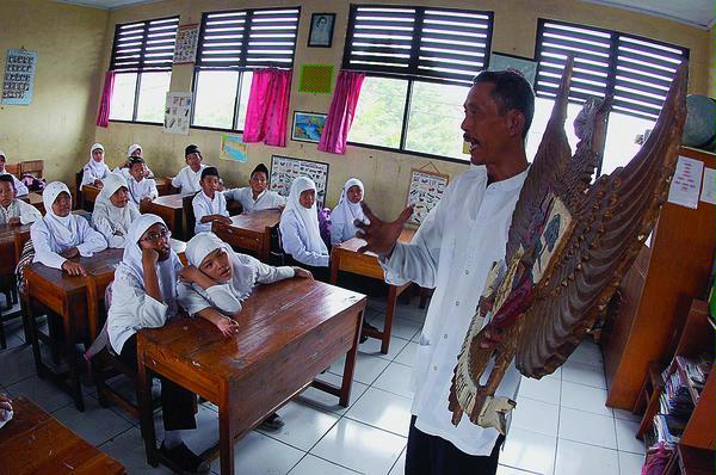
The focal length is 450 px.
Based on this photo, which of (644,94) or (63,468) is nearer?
(63,468)

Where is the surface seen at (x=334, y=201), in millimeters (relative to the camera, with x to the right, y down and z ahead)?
(-282, -442, 5402)

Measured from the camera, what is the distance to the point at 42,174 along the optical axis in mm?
7434

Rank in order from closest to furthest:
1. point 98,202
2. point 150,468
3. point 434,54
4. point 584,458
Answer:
point 150,468, point 584,458, point 98,202, point 434,54

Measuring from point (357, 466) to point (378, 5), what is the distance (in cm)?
464

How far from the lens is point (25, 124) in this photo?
741 centimetres

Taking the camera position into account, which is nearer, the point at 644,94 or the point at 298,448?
the point at 298,448

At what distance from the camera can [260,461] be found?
2217 millimetres

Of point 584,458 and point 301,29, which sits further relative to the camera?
point 301,29

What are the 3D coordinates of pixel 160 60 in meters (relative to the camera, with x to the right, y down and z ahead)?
(-3.12, -2.80, 7.03)

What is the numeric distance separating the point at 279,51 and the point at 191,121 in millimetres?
1823

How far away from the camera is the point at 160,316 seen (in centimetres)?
199

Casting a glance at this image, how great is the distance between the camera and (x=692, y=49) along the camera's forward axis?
423 centimetres

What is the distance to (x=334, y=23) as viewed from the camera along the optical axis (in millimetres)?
5230

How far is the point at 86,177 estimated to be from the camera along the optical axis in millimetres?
6227

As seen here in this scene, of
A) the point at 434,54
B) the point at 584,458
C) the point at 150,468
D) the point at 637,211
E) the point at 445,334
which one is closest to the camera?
the point at 637,211

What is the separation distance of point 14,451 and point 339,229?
3454 mm

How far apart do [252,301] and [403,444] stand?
3.80ft

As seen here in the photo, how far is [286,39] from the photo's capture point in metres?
5.65

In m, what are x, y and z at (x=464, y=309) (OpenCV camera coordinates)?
(0.26, 0.18, 1.10)

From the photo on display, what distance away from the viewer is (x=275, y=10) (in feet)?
18.7

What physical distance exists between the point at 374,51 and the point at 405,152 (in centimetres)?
120

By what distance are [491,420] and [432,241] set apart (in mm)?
743
